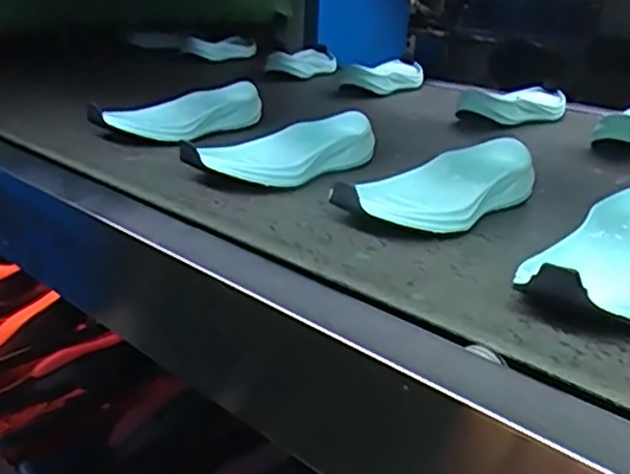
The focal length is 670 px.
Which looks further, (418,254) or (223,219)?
(223,219)

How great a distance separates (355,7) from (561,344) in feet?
3.75

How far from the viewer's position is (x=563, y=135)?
0.82 meters

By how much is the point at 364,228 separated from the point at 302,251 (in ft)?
0.23

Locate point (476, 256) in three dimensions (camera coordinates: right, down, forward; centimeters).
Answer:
(11.5, 1.4, 47.6)

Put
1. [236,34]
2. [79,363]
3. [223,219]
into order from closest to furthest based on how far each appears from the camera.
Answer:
[223,219], [79,363], [236,34]

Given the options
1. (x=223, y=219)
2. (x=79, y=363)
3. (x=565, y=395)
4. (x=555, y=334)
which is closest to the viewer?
(x=565, y=395)

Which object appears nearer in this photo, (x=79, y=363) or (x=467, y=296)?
(x=467, y=296)

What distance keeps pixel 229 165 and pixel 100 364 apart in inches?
27.14

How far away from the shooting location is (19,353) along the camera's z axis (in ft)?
3.94

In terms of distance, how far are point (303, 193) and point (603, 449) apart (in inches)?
14.06

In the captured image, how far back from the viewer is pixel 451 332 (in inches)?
14.70

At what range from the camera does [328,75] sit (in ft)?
3.86

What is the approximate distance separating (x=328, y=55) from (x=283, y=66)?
16.4 cm

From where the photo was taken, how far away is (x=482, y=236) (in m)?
0.52

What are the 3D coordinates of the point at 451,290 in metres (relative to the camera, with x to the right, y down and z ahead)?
(0.085, 0.033, 0.416)

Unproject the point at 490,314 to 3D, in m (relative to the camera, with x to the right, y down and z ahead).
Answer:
(0.102, 0.045, 0.391)

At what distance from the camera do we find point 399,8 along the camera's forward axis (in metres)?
1.47

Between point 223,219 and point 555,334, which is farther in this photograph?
point 223,219

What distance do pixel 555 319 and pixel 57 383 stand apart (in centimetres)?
90.3

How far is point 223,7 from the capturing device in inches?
52.46

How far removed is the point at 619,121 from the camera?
0.77 m

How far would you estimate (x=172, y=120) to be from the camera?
734mm
